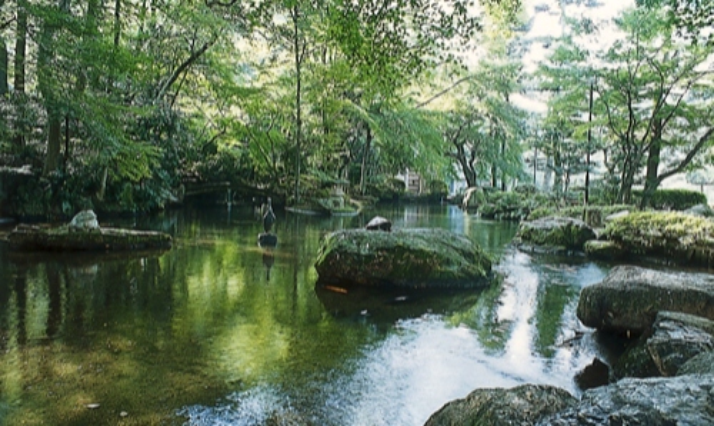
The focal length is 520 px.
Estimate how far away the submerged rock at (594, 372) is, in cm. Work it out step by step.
Opposite edges: (580, 389), (607, 364)
Real size ≈ 31.6 cm
Size in the image = √((607 - 580)² + (389 - 364)²) = 37 px
Distance from the camera = focal length · real size / size in the image = 520 · 31.6 / 37 = 444.1 cm
